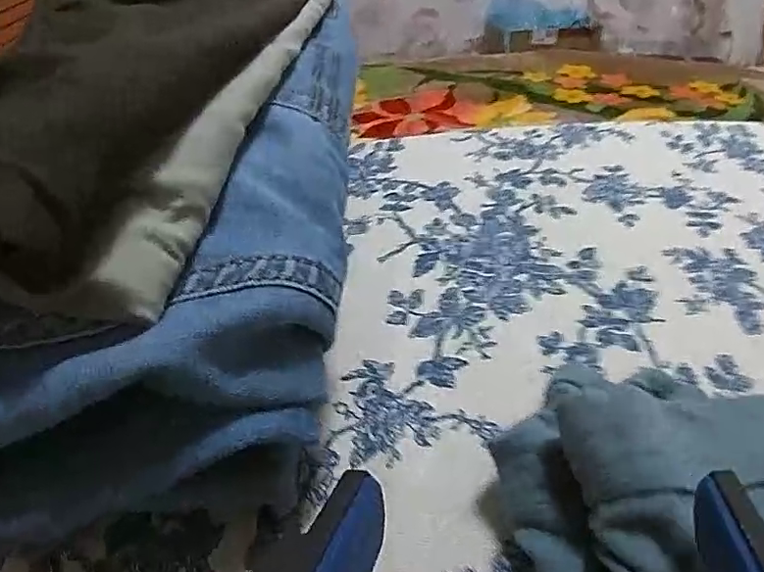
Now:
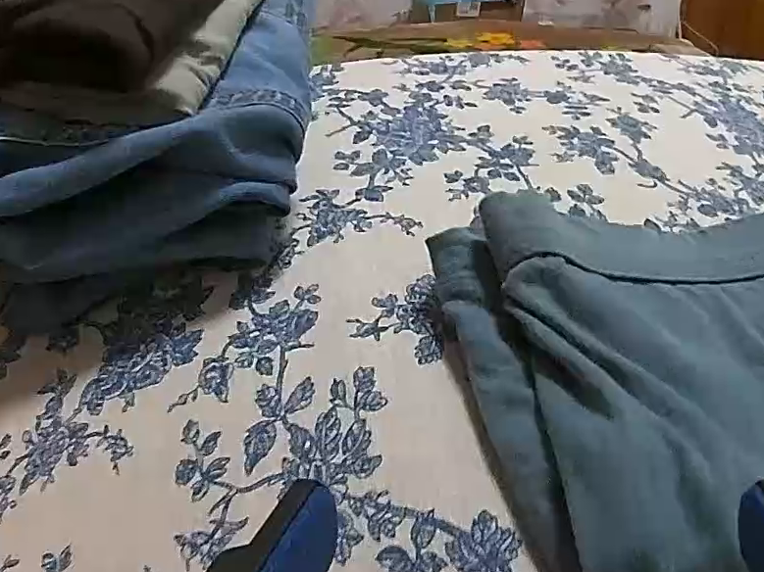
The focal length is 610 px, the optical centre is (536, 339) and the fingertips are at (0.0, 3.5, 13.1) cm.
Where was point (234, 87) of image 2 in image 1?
[225, 252]
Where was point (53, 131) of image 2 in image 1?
out of view
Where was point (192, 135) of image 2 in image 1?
[148, 373]
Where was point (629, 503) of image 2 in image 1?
out of view
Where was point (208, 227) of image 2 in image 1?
[199, 481]
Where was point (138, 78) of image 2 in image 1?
[63, 270]
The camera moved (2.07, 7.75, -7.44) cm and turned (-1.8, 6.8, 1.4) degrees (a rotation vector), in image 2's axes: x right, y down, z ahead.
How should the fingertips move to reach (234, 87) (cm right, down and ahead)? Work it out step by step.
In image 1: (225, 252)
Lens distortion: too large to triangulate
Estimated depth ≈ 21.5 cm
Right of the camera ≈ -12.5 cm
Down from the camera ≈ -10.5 cm
Offset = (right, down, depth) − fingertips = (-12.5, -10.5, 21.5) − (0.0, 3.5, 13.1) = (-12.5, -14.0, 8.4) cm
Between the fingers? no
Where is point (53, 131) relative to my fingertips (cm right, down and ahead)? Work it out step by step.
In image 1: out of view, so can't triangulate
Estimated depth ≈ 15.6 cm
Right of the camera ≈ -17.2 cm
Down from the camera ≈ -7.4 cm
Offset = (right, down, depth) − fingertips = (-17.2, -7.4, 15.6) − (0.0, 3.5, 13.1) = (-17.2, -10.9, 2.5) cm
Between the fingers? no
